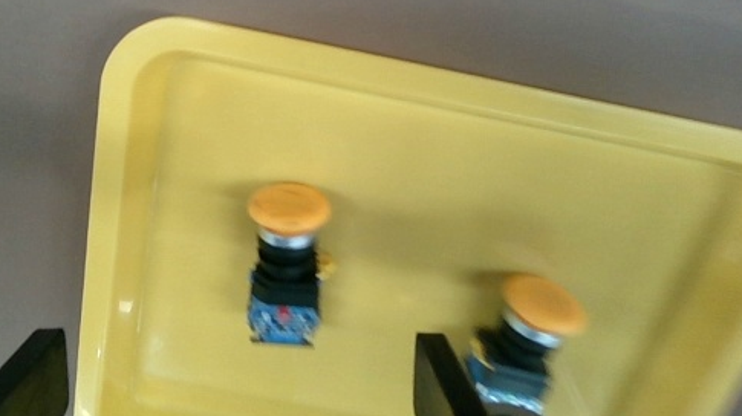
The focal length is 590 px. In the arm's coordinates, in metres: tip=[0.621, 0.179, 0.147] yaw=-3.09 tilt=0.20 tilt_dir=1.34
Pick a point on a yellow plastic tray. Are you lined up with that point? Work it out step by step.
Yellow plastic tray: at (461, 179)
Spot straight below the gripper: (277, 168)
Error right in the picture ≈ 0.091 m
Error up in the picture ≈ -0.005 m
Picture right, in the arm's axes = (cos(yaw), sin(yaw)) = (cos(-3.09), sin(-3.09)) = (-0.999, -0.052)
Picture up, in the arm's axes = (-sin(yaw), cos(yaw)) = (0.052, -0.999)
Move = error right · picture right + error up · picture up = 0.091 · (-0.999, -0.052) + (-0.005) · (0.052, -0.999) = (-0.091, 0.000) m
Goal = tip + move = (0.621, 0.179) + (-0.091, 0.000) = (0.530, 0.179) m
Length of the move = √((-0.091)² + 0.000²) = 0.091 m
Lined up (within 0.02 m)? 0.091 ≥ 0.02, so no
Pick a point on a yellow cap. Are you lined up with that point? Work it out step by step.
Yellow cap: at (288, 210)
Spot straight below the gripper: (277, 168)
Error right in the picture ≈ 0.006 m
Error up in the picture ≈ -0.013 m
Picture right, in the arm's axes = (cos(yaw), sin(yaw)) = (cos(-3.09), sin(-3.09)) = (-0.999, -0.052)
Picture up, in the arm's axes = (-sin(yaw), cos(yaw)) = (0.052, -0.999)
Move = error right · picture right + error up · picture up = 0.006 · (-0.999, -0.052) + (-0.013) · (0.052, -0.999) = (-0.007, 0.013) m
Goal = tip + move = (0.621, 0.179) + (-0.007, 0.013) = (0.614, 0.192) m
Length of the move = √((-0.007)² + 0.013²) = 0.015 m
Lined up (within 0.02 m)? 0.015 < 0.02, so yes
